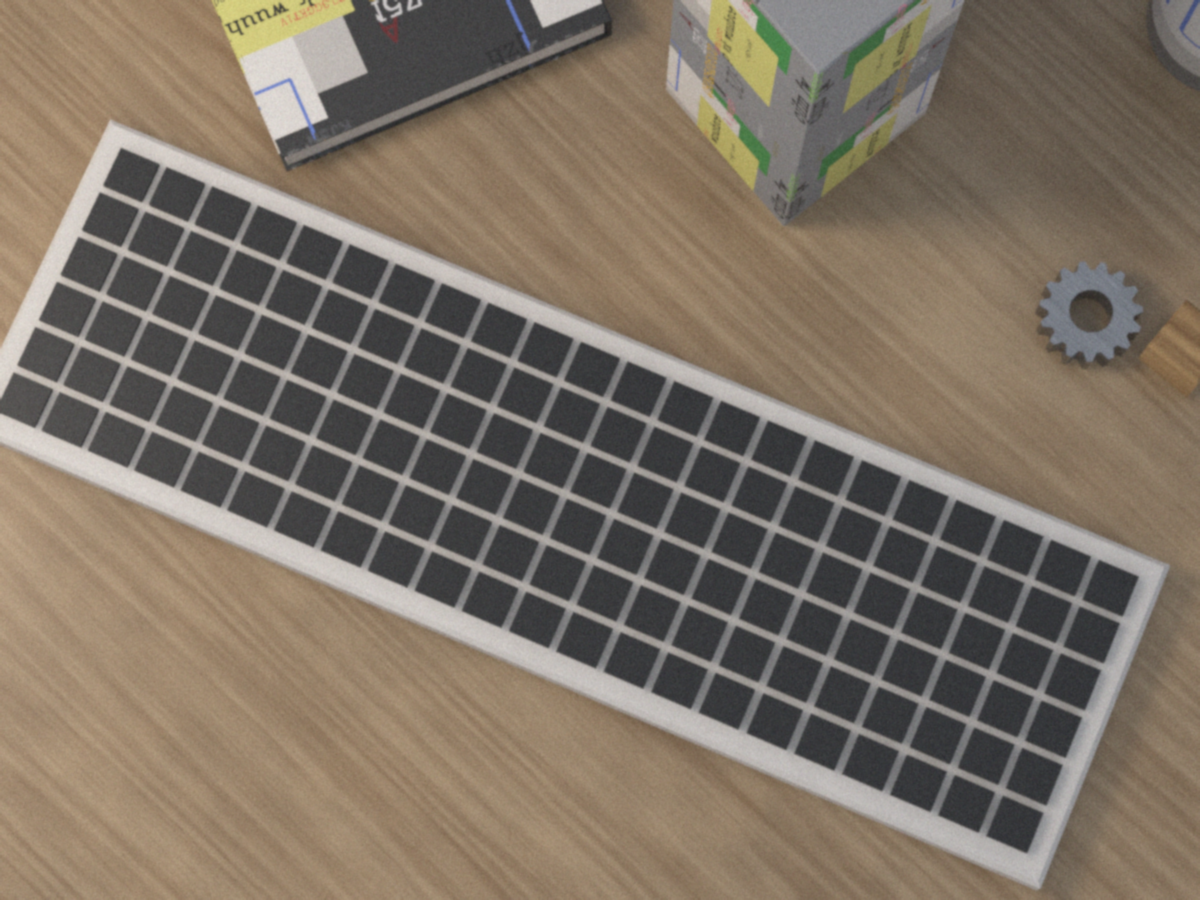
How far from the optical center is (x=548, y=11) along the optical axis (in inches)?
49.60

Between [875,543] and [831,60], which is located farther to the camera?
[875,543]

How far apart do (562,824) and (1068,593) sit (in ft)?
0.68

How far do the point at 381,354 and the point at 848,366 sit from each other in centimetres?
17.7

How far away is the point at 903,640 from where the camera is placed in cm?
121.9

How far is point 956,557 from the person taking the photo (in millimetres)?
1222

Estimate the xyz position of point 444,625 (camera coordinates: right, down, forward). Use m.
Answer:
(-0.057, 0.065, 1.219)

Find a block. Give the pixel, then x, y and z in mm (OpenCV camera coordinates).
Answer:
(1177, 350), at (215, -37, 1231)

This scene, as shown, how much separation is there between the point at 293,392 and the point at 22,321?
0.349ft

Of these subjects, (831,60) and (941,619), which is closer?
(831,60)

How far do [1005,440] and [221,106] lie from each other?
32.7 centimetres

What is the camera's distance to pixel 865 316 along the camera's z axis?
1257 mm

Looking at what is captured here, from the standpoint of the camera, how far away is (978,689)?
3.977 ft

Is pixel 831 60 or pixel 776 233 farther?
pixel 776 233

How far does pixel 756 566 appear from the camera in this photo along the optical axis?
1224 millimetres

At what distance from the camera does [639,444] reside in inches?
48.53

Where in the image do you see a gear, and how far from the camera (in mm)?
(1096,291), 1247 mm

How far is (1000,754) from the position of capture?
1.21 metres

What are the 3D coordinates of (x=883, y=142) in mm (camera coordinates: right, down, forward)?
(108, -117, 1261)
